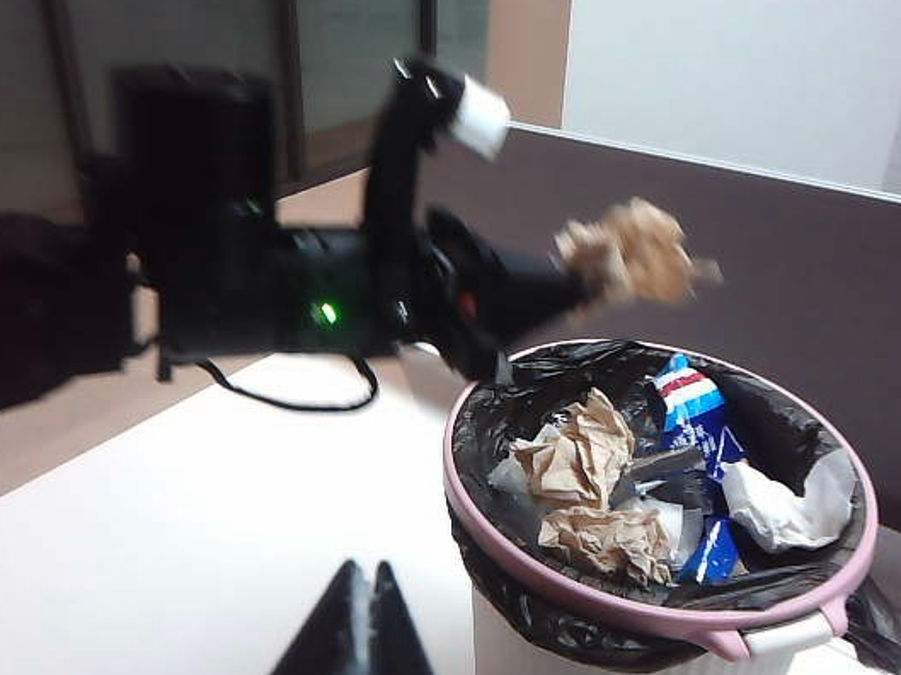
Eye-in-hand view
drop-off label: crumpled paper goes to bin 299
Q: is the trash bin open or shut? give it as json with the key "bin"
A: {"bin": "open"}
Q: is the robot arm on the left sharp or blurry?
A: it's blurry, like it was caught moving.
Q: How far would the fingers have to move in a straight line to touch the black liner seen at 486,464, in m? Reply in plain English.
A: The separation between the fingertips and the black liner seen at 486,464 measures 0.417m.
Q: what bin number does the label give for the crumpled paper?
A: the label says crumpled paper goes to bin 299.
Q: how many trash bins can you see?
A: just one
